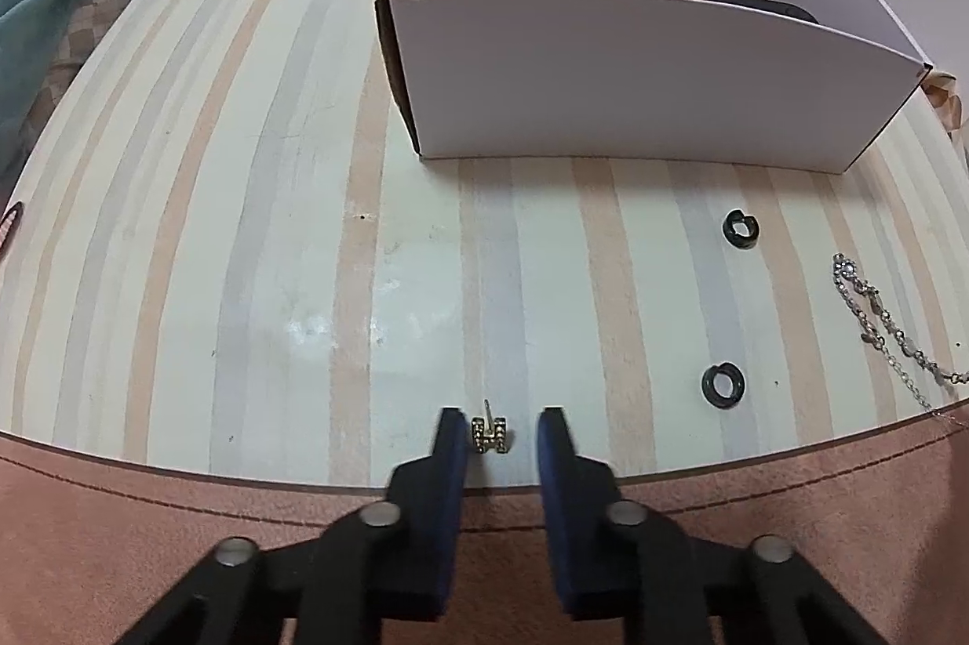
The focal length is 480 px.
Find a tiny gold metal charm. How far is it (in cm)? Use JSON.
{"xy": [488, 430], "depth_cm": 13.0}
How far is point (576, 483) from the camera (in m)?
0.091
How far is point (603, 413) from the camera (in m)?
0.132
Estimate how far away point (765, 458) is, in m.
0.125
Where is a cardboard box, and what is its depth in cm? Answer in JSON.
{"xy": [641, 66], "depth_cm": 12.3}
